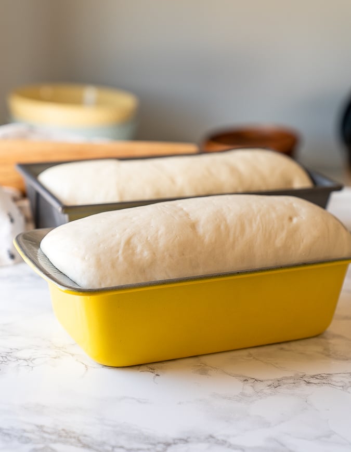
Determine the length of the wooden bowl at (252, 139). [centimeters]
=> 14.3
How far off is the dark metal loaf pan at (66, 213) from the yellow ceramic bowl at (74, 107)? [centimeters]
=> 46.9
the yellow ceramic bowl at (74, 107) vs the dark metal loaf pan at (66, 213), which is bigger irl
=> dark metal loaf pan
